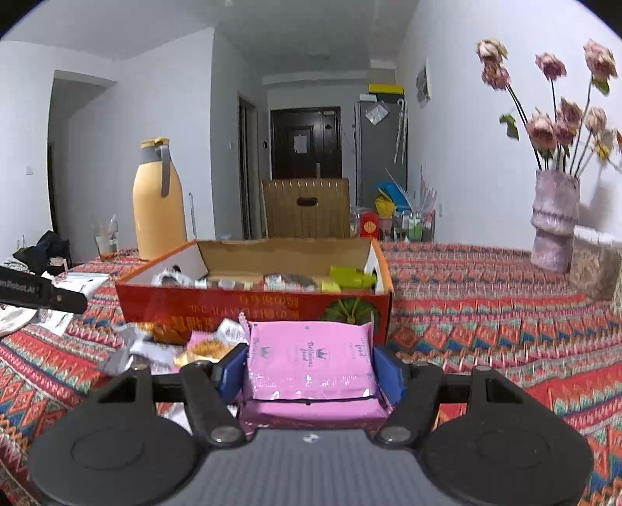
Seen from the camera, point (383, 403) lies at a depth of 113 mm.
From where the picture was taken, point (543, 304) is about 364 mm away.
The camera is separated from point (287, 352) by 128 mm.
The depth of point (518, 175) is 830 mm.
